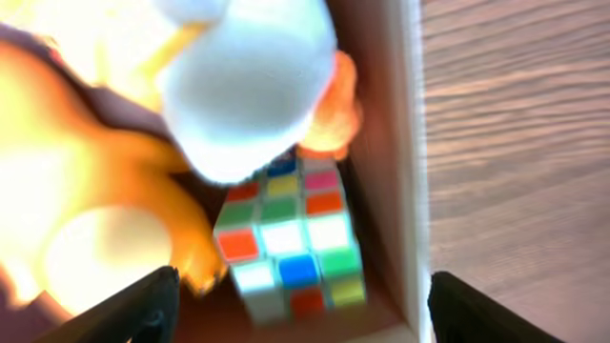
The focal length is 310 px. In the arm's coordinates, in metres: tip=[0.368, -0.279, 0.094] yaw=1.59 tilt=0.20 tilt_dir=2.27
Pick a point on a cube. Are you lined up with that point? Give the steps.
Cube: at (291, 238)
Where the gripper would land: (291, 226)
Gap right in the image ≈ 0.000 m
Gap up in the image ≈ -0.006 m
Image right, in the arm's axes = (cos(yaw), sin(yaw)) = (cos(1.59), sin(1.59)) = (-0.019, 1.000)
Image up, in the arm's axes = (-sin(yaw), cos(yaw)) = (-1.000, -0.019)
Move = gap right × image right + gap up × image up = 0.000 × (-0.019, 1.000) + (-0.006) × (-1.000, -0.019) = (0.006, 0.000) m
Goal = tip + move = (0.368, -0.279) + (0.006, 0.000) = (0.374, -0.279) m
Distance to move = √(0.006² + 0.000²) = 0.006 m
Lined up (within 0.02 m)? 0.006 < 0.02, so yes
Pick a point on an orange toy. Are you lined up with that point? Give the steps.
Orange toy: at (86, 219)
Where the gripper would land: (291, 226)
Gap right in the image ≈ -0.078 m
Gap up in the image ≈ 0.007 m
Image right, in the arm's axes = (cos(yaw), sin(yaw)) = (cos(1.59), sin(1.59)) = (-0.019, 1.000)
Image up, in the arm's axes = (-sin(yaw), cos(yaw)) = (-1.000, -0.019)
Move = gap right × image right + gap up × image up = -0.078 × (-0.019, 1.000) + 0.007 × (-1.000, -0.019) = (-0.006, -0.078) m
Goal = tip + move = (0.368, -0.279) + (-0.006, -0.078) = (0.362, -0.357) m
Distance to move = √((-0.006)² + (-0.078)²) = 0.078 m
Lined up (within 0.02 m)? 0.078 ≥ 0.02, so no
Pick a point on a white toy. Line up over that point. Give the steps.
White toy: at (249, 86)
Where the gripper would land: (291, 226)
Gap right in the image ≈ -0.014 m
Gap up in the image ≈ 0.056 m
Image right, in the arm's axes = (cos(yaw), sin(yaw)) = (cos(1.59), sin(1.59)) = (-0.019, 1.000)
Image up, in the arm's axes = (-sin(yaw), cos(yaw)) = (-1.000, -0.019)
Move = gap right × image right + gap up × image up = -0.014 × (-0.019, 1.000) + 0.056 × (-1.000, -0.019) = (-0.056, -0.015) m
Goal = tip + move = (0.368, -0.279) + (-0.056, -0.015) = (0.312, -0.294) m
Distance to move = √((-0.056)² + (-0.015)²) = 0.058 m
Already lined up (within 0.02 m)? 0.058 ≥ 0.02, so no
